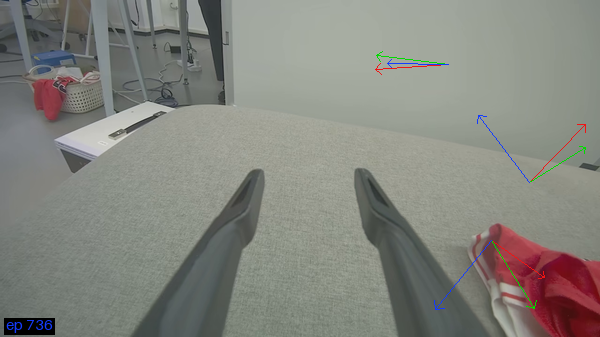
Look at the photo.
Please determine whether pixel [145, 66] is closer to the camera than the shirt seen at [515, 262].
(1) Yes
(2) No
2

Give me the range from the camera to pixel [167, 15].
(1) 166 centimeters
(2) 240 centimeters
2

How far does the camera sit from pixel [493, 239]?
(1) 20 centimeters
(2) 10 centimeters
1

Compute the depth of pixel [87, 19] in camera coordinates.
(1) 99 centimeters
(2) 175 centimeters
2

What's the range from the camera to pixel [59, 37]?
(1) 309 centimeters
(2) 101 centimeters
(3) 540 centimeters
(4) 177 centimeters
4

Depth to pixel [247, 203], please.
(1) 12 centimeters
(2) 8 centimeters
2

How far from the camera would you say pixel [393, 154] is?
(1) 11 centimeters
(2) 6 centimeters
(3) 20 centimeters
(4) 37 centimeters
4

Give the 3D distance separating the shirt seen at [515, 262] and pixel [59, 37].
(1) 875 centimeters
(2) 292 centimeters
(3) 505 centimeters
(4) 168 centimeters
2

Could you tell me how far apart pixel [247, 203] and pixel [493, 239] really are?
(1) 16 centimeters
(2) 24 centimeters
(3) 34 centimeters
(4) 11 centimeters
2

